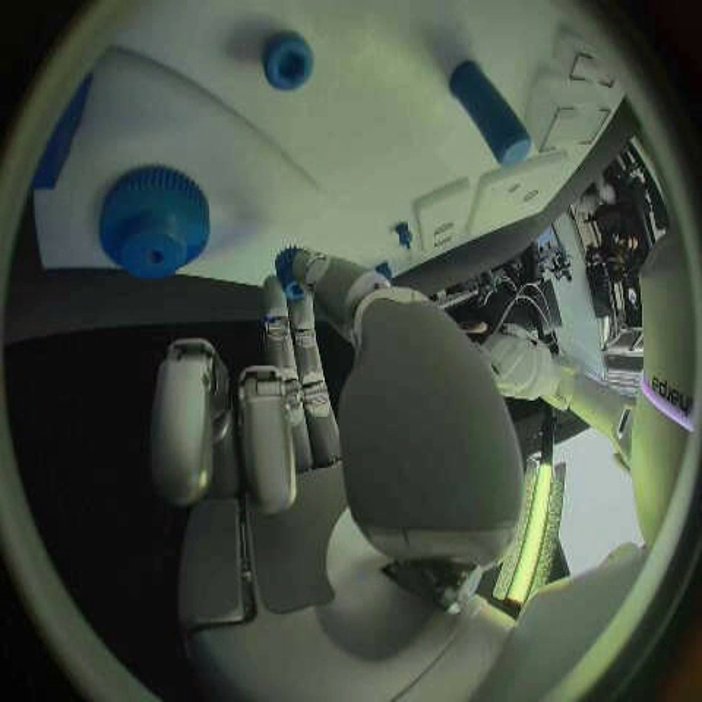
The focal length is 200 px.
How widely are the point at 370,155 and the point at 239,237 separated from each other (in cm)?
9.5

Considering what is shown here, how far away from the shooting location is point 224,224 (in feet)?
0.324

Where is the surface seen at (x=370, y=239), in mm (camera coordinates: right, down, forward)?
(25, -90, 185)

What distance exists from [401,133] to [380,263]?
0.579 feet

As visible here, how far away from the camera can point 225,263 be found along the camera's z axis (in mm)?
135

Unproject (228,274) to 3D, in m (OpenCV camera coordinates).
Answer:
(-0.101, -0.053, 0.148)

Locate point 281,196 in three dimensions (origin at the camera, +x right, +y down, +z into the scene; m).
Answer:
(-0.038, -0.073, 0.100)

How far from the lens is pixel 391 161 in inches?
3.67

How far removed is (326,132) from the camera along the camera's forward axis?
2.54 inches

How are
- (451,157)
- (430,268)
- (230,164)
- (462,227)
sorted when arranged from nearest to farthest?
(230,164)
(451,157)
(462,227)
(430,268)

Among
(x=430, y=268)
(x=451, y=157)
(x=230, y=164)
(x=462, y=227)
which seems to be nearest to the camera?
(x=230, y=164)

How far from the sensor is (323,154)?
0.246ft

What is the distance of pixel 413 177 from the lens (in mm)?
114

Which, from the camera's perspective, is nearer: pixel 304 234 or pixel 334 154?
pixel 334 154

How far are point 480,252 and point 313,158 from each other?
1.291 feet

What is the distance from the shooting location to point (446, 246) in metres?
0.244

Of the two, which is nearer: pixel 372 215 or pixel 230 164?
pixel 230 164

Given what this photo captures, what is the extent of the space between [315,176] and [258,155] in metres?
0.030

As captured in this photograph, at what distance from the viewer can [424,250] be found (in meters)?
0.243

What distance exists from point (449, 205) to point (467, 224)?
0.075 meters

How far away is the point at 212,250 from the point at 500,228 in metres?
0.378

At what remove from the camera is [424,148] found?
0.087 metres
